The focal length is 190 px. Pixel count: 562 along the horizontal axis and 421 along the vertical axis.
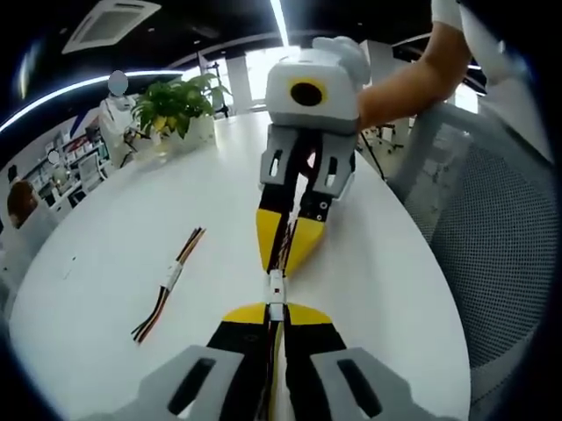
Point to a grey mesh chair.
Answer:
(492, 246)

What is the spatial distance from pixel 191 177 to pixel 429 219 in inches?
18.00

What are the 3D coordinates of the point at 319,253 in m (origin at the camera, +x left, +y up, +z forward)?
(-0.040, -0.034, 0.177)

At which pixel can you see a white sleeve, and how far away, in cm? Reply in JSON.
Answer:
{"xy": [167, 285], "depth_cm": 14.9}

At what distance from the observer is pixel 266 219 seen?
142 mm

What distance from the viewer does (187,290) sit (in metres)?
0.153

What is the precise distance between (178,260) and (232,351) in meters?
0.146

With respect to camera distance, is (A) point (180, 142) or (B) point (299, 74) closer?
(B) point (299, 74)

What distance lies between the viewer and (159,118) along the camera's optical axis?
45.4 cm

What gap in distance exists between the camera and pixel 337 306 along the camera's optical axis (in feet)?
0.424

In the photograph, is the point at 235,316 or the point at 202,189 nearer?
the point at 235,316

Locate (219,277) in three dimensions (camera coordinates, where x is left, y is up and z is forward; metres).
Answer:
(0.056, -0.056, 0.164)

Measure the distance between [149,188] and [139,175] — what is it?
231 mm

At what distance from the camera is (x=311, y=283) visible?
15.0 centimetres

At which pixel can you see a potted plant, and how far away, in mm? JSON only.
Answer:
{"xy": [172, 105], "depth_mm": 466}

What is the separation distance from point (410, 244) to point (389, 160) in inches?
108.73

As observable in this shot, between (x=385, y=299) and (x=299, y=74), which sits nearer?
(x=299, y=74)

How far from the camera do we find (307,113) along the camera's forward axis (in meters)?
0.128

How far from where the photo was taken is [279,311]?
0.104 meters

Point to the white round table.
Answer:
[97,263]

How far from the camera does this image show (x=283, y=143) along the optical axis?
153 mm
